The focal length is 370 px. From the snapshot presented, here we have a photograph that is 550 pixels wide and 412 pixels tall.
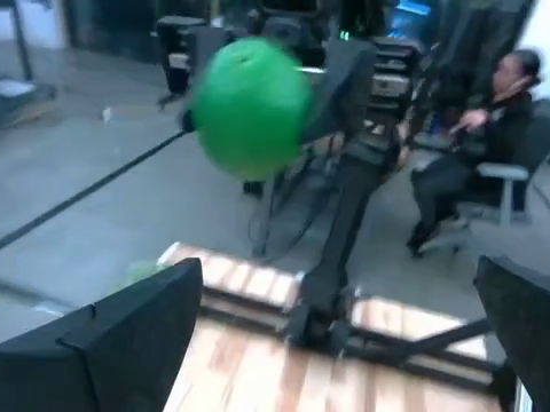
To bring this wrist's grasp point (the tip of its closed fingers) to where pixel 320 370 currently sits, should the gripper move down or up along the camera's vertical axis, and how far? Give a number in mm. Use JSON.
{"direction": "down", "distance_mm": 286}

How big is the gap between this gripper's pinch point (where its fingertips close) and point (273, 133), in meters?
0.084

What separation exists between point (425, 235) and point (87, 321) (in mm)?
2665

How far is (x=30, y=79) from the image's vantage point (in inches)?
165.33

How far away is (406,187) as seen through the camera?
3444 mm

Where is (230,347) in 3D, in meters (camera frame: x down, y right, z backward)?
(0.268, -0.082, -0.709)

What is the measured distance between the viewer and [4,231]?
7.537ft

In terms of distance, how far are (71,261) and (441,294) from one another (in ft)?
7.032

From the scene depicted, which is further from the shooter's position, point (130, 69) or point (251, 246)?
point (130, 69)

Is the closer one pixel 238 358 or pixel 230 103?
pixel 230 103

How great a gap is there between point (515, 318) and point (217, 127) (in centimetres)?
13.7

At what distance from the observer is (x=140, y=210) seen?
2642mm

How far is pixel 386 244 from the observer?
2.585 metres

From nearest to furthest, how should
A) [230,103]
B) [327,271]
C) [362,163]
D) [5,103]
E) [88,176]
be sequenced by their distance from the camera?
[230,103], [362,163], [327,271], [88,176], [5,103]

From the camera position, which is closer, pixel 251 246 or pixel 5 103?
pixel 251 246

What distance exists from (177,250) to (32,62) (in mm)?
4700

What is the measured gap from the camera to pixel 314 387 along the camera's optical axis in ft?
2.136

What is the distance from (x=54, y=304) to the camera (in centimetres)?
185.5

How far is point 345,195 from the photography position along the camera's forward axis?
23.25 inches

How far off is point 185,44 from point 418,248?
8.242 ft

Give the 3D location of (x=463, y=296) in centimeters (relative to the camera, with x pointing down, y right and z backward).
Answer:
(55.7, 115.3, -216.7)

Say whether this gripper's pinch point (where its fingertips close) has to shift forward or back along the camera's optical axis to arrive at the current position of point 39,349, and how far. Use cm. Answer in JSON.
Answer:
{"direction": "back", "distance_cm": 4.7}

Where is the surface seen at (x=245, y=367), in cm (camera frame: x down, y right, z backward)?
(29.3, -5.2, -67.2)

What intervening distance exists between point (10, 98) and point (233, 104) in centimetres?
437.0

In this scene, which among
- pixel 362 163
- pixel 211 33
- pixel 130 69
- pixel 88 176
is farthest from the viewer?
pixel 130 69

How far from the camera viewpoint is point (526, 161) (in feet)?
5.386

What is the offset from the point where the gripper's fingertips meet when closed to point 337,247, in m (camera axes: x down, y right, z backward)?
(0.051, 0.088, -0.519)
